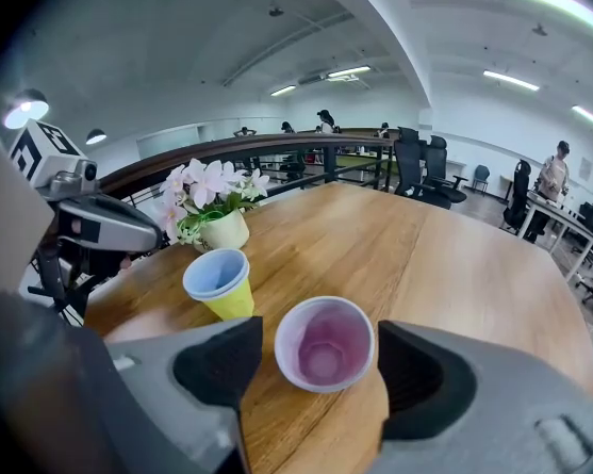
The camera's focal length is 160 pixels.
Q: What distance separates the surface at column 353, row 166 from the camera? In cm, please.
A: 111.5 centimeters.
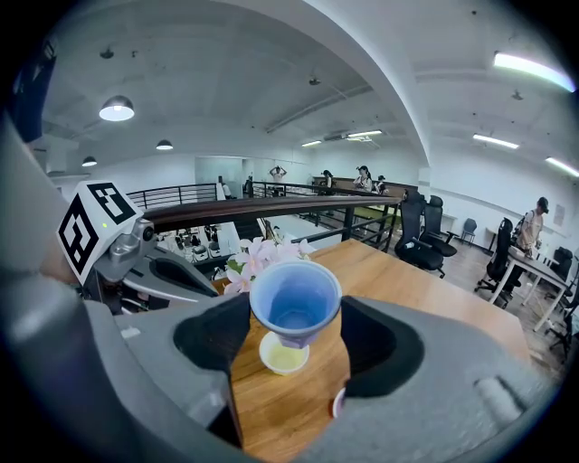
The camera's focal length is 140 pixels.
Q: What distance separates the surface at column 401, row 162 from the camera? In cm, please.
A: 378.7 centimeters.
